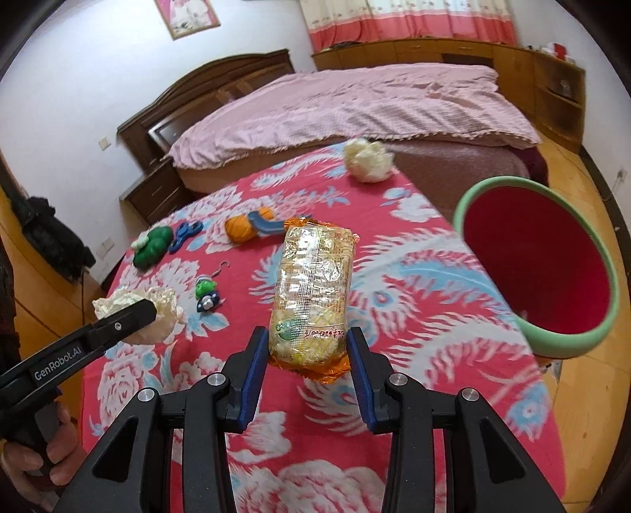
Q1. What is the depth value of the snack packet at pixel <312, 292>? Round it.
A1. I'd estimate 13 cm.

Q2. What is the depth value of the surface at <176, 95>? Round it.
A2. I'd estimate 141 cm.

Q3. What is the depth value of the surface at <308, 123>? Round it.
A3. I'd estimate 76 cm.

